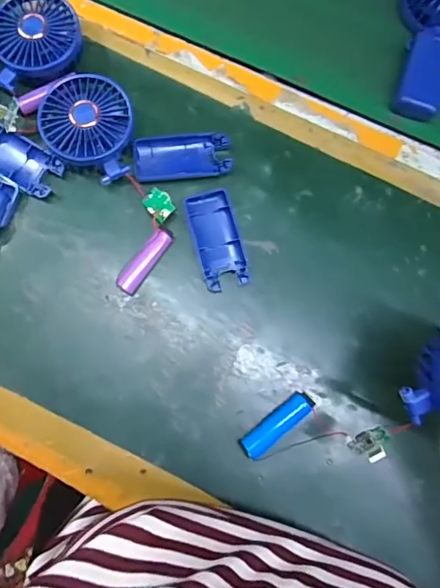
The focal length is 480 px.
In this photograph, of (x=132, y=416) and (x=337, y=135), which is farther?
(x=337, y=135)

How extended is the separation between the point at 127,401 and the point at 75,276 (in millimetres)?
123

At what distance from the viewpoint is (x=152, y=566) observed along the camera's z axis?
0.292m

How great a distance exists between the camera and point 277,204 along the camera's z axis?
18.87 inches

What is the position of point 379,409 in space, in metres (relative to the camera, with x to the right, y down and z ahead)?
(0.141, 0.100, 0.460)

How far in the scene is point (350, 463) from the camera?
45.1 cm

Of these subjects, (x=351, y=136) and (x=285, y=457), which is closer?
(x=285, y=457)

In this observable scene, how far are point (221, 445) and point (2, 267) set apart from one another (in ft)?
0.852

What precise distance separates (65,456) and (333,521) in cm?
23.3

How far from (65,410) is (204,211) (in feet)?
0.725

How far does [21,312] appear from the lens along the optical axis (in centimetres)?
44.1

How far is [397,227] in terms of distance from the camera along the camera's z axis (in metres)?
0.479

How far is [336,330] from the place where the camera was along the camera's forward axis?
0.472 m

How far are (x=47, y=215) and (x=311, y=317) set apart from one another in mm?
271

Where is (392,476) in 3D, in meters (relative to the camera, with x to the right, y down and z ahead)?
(0.147, 0.155, 0.454)

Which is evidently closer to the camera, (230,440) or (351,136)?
(230,440)

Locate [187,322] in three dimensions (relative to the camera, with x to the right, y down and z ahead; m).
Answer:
(-0.031, 0.023, 0.450)

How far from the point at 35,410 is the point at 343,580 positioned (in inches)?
10.50

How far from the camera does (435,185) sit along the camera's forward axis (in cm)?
49.9

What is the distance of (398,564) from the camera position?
43.8cm

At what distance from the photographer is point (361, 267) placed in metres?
0.478
